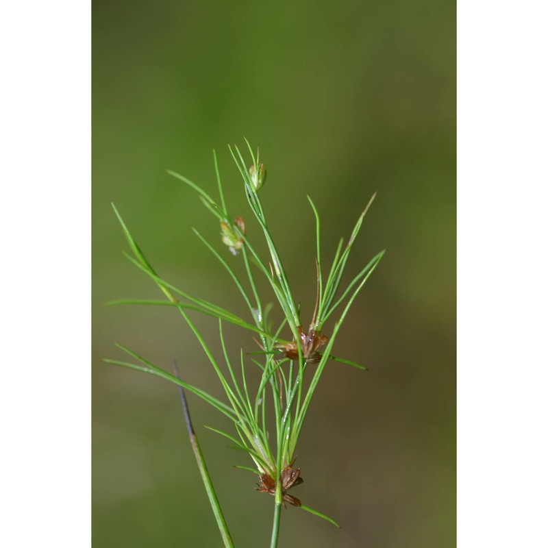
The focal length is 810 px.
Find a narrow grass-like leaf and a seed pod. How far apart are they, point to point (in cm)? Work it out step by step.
Narrow grass-like leaf: at (179, 383), depth ≈ 11.9 cm
Seed pod: at (232, 235), depth ≈ 13.2 cm
Difference in the image plane ≈ 2.3 cm
Depth difference = 13.2 − 11.9 = 1.3 cm
Total distance = √(difference in the image plane² + depth difference²) = √(2.3² + 1.3²) = 2.6 cm
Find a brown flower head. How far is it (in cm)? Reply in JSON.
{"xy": [286, 483], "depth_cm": 12.6}
